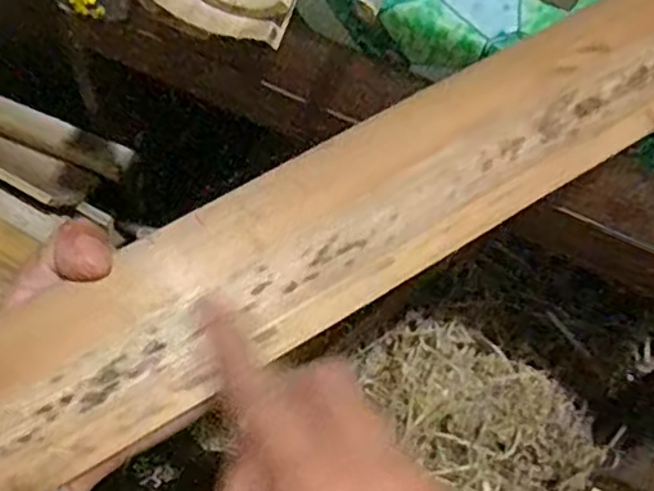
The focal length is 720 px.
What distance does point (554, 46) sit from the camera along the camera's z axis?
1.153ft

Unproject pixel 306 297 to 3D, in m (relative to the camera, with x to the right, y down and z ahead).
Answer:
(-0.009, 0.022, 0.288)

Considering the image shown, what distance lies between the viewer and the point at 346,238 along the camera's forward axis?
0.979 feet

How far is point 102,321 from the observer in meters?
0.269

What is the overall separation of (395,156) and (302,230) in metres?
0.053

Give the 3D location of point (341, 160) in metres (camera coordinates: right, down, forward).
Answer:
(0.005, -0.036, 0.314)

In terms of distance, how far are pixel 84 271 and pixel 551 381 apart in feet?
1.698

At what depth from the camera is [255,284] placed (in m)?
0.285

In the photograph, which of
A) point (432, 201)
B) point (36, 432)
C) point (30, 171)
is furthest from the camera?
point (30, 171)

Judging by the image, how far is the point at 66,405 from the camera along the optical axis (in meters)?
0.255

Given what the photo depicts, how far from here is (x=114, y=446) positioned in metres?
0.259

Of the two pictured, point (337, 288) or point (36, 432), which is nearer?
point (36, 432)

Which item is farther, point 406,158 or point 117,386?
point 406,158

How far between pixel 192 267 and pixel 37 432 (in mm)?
85

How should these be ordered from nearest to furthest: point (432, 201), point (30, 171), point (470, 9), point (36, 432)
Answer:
point (36, 432) → point (432, 201) → point (470, 9) → point (30, 171)

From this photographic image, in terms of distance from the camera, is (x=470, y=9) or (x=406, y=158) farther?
(x=470, y=9)

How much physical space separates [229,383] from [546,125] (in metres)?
0.181

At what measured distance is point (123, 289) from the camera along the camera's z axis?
0.278 meters

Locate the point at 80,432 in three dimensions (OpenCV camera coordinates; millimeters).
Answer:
(-92, 70, 254)

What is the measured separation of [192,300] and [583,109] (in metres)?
0.195

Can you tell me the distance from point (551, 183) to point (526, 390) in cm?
38.3

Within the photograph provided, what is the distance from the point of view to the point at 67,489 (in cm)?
26.1

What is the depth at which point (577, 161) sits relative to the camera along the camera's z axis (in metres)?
0.332
